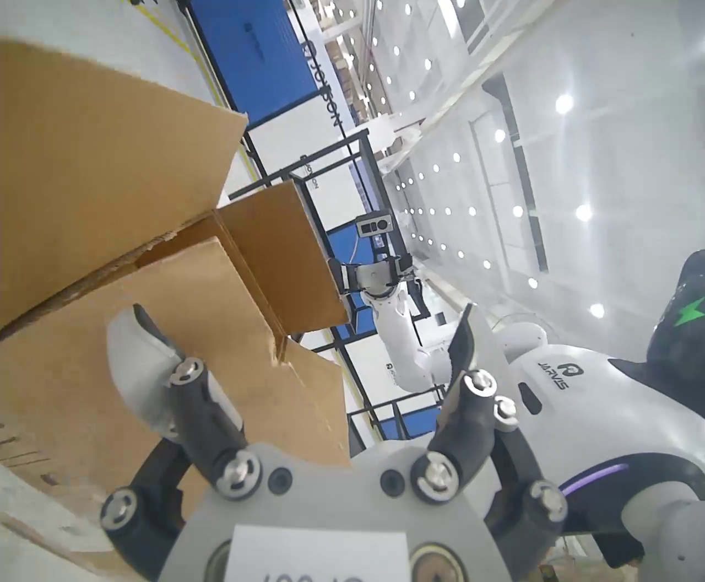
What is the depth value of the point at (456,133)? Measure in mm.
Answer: approximately 4810 millimetres
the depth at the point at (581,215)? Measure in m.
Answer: approximately 3.350 metres
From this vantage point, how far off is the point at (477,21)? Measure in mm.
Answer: approximately 3280 millimetres
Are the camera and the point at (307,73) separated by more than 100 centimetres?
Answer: yes
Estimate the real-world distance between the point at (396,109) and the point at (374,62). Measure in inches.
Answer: approximately 37.4 inches
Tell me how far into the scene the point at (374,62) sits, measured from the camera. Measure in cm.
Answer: approximately 488.3 centimetres
